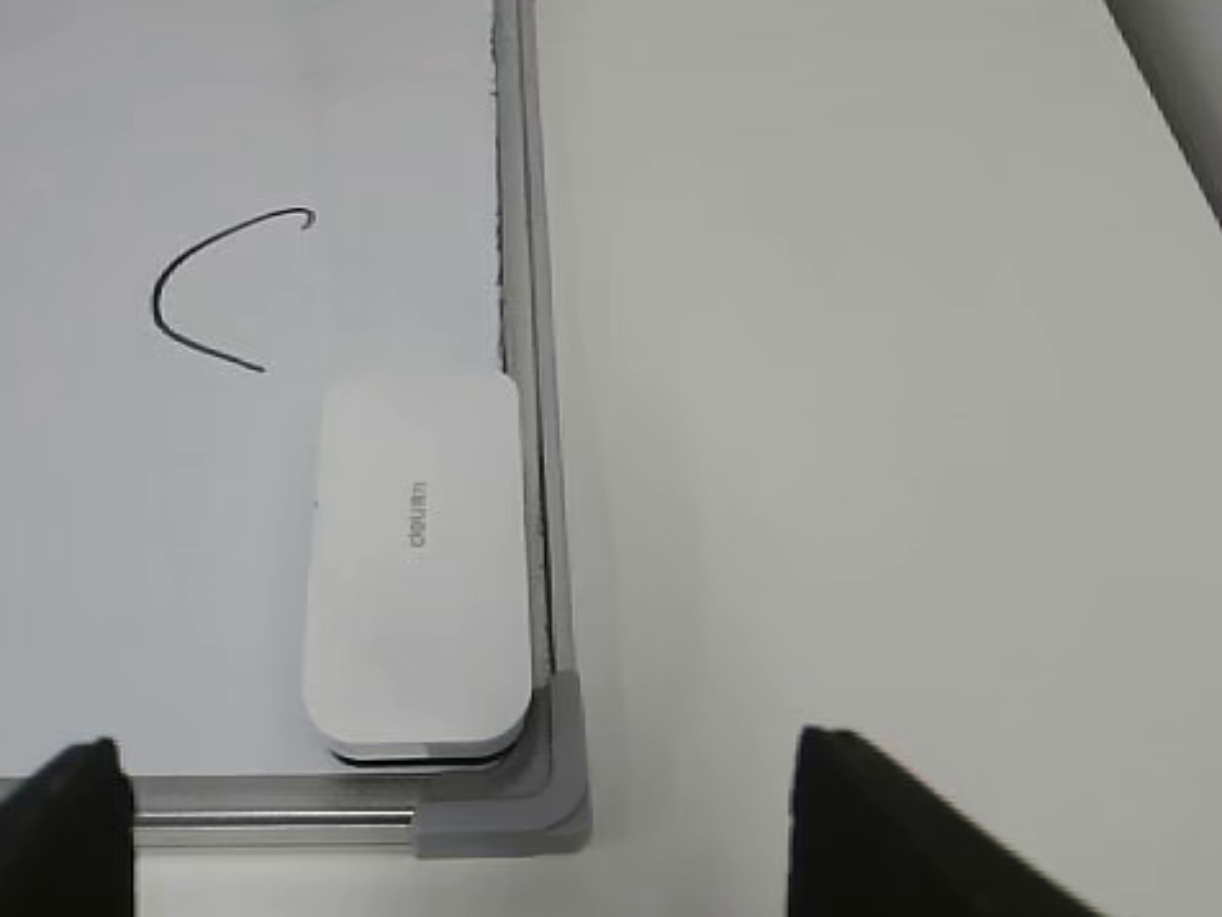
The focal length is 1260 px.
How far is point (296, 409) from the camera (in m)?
0.419
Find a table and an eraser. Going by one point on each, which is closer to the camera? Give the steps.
Table: at (874, 373), depth ≈ 42.8 cm
Eraser: at (414, 566), depth ≈ 34.6 cm
Depths: 34.6 < 42.8
Answer: eraser
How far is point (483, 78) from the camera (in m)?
0.519
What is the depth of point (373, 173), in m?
0.487
